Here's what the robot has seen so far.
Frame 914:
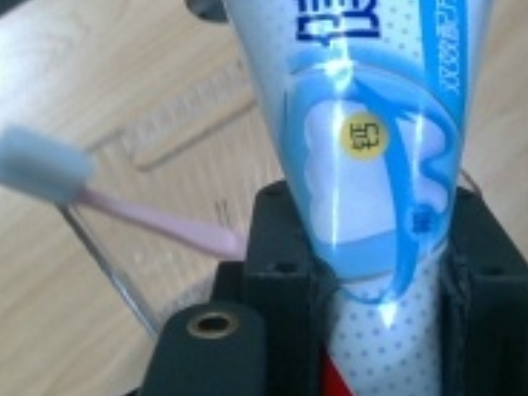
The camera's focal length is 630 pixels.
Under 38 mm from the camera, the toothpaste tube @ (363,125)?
No.
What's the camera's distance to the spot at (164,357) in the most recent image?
70 mm.
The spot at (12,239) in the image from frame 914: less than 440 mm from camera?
Yes.
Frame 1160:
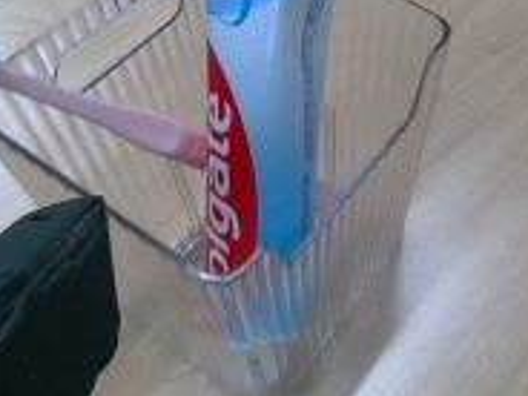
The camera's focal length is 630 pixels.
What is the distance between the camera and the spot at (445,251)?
258 mm.
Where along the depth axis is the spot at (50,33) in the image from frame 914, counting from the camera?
396 mm.
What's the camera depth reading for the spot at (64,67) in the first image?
381 mm.
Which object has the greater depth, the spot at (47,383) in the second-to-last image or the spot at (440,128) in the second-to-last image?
The spot at (47,383) in the second-to-last image.
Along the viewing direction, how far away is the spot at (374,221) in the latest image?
208 mm.
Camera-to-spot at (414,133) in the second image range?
200 mm.
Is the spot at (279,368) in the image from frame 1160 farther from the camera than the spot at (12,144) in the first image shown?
Yes.
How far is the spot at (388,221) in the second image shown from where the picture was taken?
228 mm.
